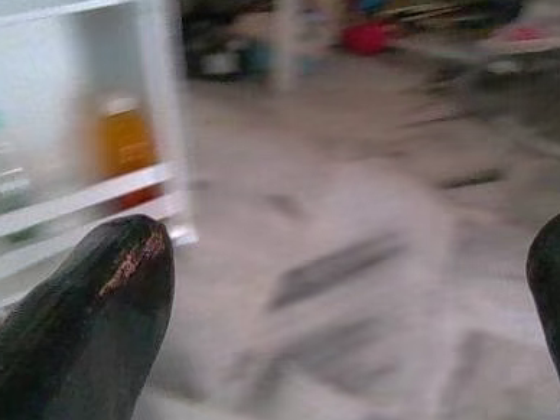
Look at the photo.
The scene depth at the surface at x=552, y=247 is 9 cm.
The photo places the surface at x=129, y=260 at a depth of 9 cm.
The distance between the lens and the surface at x=149, y=179 is 86 cm.
